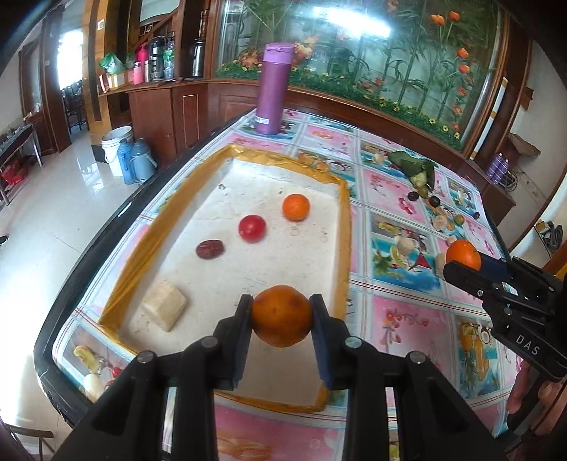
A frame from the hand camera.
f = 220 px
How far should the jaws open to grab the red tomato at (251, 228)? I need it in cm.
3.2 cm

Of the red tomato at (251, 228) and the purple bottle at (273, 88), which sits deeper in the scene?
The purple bottle

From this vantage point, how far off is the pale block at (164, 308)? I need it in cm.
15.6 cm

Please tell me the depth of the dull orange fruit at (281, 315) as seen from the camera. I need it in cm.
9.7 cm

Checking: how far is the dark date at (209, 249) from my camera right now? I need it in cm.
21.8 cm

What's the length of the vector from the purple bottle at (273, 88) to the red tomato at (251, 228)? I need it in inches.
13.4 in

